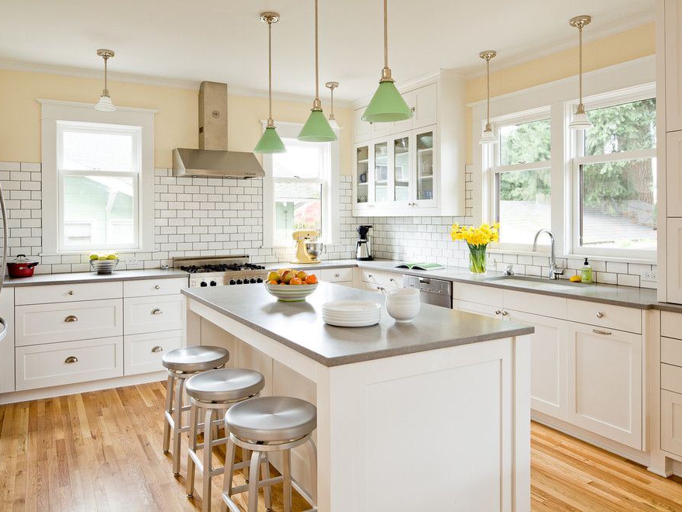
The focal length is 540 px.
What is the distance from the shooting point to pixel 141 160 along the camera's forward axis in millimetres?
5198

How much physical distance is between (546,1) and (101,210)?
4.17m

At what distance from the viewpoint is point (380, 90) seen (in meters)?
2.54

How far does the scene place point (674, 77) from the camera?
293 cm

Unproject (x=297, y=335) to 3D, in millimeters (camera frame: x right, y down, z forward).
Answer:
(-173, 318, 2143)

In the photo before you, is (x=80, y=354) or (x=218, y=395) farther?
(x=80, y=354)

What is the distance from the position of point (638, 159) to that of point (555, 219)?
2.44 ft

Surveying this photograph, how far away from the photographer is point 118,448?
11.0ft

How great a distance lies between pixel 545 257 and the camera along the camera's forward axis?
4.44 meters

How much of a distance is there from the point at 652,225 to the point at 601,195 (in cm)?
44

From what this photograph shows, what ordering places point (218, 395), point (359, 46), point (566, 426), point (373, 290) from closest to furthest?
1. point (218, 395)
2. point (566, 426)
3. point (359, 46)
4. point (373, 290)

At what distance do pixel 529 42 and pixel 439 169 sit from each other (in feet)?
4.20

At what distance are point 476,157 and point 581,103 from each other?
1.18 meters

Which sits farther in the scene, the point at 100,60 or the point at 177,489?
the point at 100,60

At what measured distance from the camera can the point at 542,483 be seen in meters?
2.90

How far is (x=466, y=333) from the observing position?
215 centimetres

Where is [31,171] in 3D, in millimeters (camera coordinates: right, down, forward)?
(-2771, -759, 4733)

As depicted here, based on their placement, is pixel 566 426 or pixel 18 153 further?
pixel 18 153

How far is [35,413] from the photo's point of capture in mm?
3998

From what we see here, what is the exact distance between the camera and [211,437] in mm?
2595

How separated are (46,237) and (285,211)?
7.99 ft

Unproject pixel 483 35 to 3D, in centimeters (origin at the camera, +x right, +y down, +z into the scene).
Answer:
(107, -166, 405)

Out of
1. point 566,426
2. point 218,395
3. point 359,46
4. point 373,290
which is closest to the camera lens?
point 218,395
